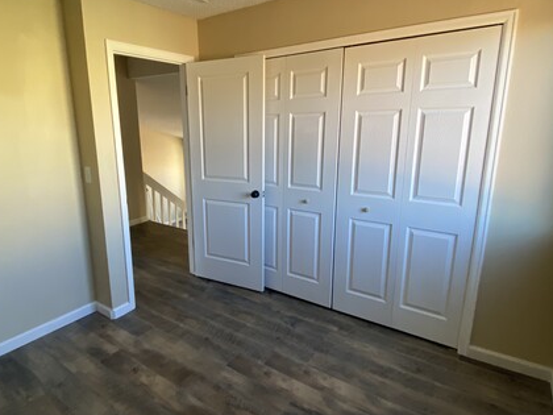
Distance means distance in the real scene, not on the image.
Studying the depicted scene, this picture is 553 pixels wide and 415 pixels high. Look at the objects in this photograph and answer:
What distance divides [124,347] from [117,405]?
513 mm

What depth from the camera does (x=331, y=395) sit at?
6.44 feet

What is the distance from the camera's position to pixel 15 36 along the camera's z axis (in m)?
1.96

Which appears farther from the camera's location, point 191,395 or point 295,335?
point 295,335

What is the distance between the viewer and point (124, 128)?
4643mm

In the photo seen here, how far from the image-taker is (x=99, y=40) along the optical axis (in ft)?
7.17

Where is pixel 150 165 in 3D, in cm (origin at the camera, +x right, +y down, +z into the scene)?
(-244, -81, 645)

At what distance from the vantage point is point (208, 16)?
111 inches

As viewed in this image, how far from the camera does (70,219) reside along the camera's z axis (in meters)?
2.41

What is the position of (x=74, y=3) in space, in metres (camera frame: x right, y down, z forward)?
(-1.31, -1.31, 2.10)

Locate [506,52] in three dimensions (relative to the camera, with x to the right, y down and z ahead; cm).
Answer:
(117, -81, 194)

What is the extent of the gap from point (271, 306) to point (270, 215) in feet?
2.42

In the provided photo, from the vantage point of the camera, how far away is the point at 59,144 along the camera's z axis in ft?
7.46

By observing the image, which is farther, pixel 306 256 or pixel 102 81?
pixel 306 256

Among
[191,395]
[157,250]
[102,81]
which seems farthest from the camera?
[157,250]

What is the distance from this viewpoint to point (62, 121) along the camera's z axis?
227 centimetres

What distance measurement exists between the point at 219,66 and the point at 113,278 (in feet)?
6.05

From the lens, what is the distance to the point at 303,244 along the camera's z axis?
284 centimetres

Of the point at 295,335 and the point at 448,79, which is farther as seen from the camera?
the point at 295,335

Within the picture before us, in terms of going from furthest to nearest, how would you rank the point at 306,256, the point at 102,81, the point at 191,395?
1. the point at 306,256
2. the point at 102,81
3. the point at 191,395

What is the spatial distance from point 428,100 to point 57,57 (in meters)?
2.39

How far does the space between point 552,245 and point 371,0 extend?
68.2 inches

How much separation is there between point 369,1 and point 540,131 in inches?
48.0
